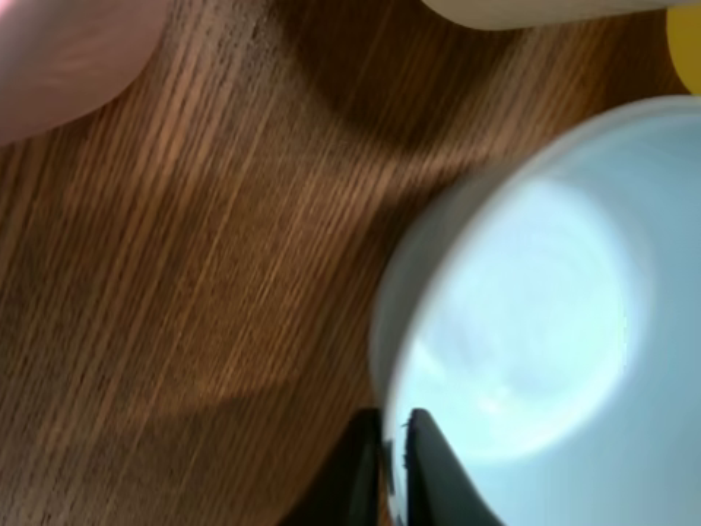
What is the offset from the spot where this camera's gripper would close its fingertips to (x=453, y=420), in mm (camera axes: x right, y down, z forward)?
(22, 13, 44)

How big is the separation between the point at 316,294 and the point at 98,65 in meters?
0.07

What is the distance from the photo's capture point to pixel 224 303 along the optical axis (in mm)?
118

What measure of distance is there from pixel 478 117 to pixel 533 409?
9.1 centimetres

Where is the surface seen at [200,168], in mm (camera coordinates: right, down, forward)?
(-33, -21, 109)

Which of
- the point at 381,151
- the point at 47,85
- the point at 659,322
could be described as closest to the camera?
the point at 47,85

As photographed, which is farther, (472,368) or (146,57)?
(472,368)

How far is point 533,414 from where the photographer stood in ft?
0.48

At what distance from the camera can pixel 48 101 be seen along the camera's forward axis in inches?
3.85

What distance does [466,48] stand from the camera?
11.8 centimetres

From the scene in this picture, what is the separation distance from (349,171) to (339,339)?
0.04 metres

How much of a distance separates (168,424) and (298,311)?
0.138 ft

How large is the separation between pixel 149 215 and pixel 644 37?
0.468ft

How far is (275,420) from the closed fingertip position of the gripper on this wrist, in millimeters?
45

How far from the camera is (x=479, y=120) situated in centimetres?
12.3

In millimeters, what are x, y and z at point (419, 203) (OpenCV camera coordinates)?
(18, -16, 124)

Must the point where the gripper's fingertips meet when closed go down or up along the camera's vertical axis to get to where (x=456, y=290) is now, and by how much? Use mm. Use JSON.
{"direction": "up", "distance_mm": 26}

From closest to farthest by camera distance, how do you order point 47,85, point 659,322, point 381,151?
point 47,85, point 381,151, point 659,322

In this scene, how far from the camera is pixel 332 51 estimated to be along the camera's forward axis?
11.0cm

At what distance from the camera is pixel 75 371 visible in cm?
11.3

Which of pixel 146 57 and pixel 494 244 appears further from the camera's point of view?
pixel 494 244

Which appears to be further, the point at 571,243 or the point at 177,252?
the point at 571,243

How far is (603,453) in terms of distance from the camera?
0.462ft

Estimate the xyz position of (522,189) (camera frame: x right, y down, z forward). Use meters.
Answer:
(0.046, -0.020, 0.124)

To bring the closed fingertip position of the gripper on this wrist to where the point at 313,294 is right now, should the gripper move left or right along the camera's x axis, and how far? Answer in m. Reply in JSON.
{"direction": "left", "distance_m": 0.018}

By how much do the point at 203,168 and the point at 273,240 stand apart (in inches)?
0.88

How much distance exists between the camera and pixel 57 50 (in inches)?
3.73
